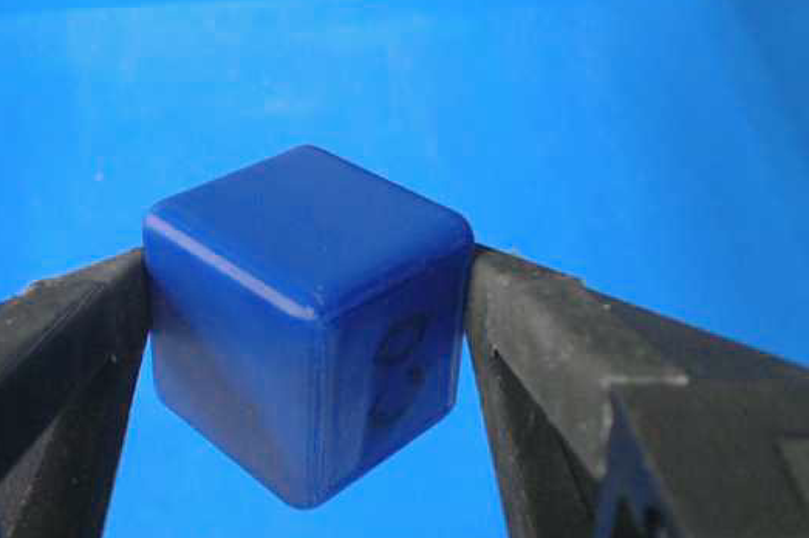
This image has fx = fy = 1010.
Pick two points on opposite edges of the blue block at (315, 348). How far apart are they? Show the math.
True size ≈ 5.8 cm
Endpoints: (302, 147), (326, 499)
Size in pixels = sqrt((326 - 302)^2 + (499 - 147)^2) = 353 px
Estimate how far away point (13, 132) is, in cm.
47.9
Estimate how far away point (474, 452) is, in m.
0.42
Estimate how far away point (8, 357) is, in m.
0.10
